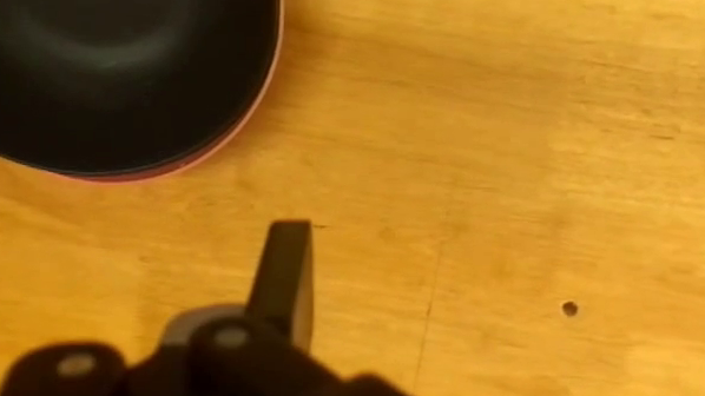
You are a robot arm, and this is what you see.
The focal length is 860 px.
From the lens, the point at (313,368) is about 11.0 cm away.
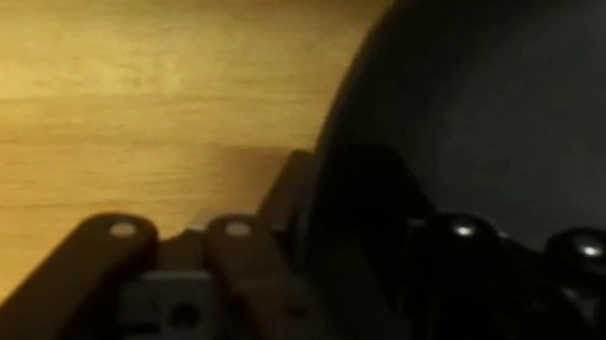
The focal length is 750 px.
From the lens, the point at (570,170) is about 18.6 cm away.
